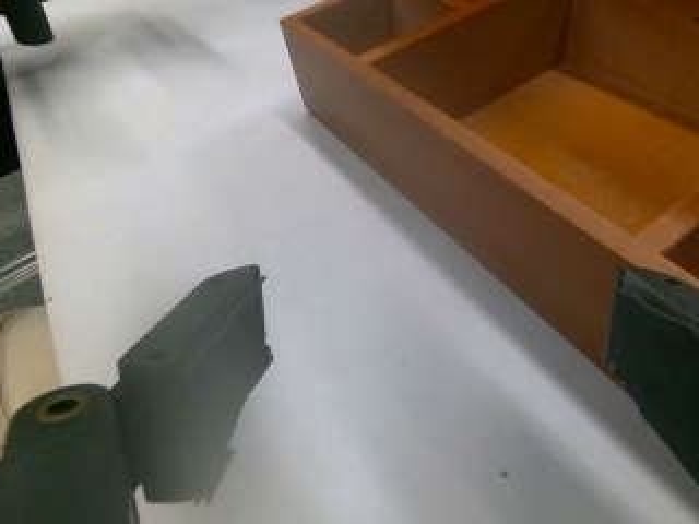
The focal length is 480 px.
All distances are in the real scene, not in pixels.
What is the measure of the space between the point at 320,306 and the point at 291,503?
0.067 m

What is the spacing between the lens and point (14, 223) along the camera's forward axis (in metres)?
1.375

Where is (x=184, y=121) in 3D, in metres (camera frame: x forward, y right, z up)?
(0.285, -0.095, 0.082)

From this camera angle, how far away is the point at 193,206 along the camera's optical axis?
0.233 metres

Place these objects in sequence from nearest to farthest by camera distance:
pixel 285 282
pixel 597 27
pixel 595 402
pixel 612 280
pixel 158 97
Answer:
pixel 612 280
pixel 595 402
pixel 285 282
pixel 597 27
pixel 158 97

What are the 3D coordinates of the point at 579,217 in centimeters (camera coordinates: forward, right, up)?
(11.2, 5.7, 1.1)

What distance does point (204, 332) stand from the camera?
6.5cm

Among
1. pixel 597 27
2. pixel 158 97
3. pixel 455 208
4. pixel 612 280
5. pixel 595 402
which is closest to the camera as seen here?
pixel 612 280

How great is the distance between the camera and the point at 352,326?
17.0 centimetres

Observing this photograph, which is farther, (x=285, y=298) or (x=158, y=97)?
(x=158, y=97)

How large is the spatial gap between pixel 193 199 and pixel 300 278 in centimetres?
8.1

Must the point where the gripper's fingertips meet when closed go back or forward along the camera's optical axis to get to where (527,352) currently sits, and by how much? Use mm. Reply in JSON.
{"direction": "forward", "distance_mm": 37}

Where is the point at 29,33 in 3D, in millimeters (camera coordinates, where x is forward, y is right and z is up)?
(353, -223, 161)

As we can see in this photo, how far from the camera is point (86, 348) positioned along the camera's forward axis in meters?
0.190

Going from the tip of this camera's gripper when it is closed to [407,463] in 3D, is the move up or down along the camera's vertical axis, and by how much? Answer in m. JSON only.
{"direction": "down", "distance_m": 0.052}

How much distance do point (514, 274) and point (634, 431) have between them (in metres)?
0.057

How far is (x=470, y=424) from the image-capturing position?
138 mm

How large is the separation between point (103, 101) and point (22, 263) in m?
1.161

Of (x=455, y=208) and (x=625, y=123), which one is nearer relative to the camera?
(x=455, y=208)

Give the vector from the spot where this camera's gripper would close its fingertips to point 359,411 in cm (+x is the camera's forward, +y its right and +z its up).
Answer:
(3.8, -1.6, -4.1)

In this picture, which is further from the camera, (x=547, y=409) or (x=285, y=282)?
(x=285, y=282)

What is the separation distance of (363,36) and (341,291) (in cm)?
14.4

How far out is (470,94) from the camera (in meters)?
0.222

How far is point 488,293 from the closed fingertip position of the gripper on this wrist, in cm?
6.2

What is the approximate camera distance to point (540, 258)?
0.441ft

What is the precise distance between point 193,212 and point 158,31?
22.9 centimetres

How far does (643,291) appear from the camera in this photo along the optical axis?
76 mm
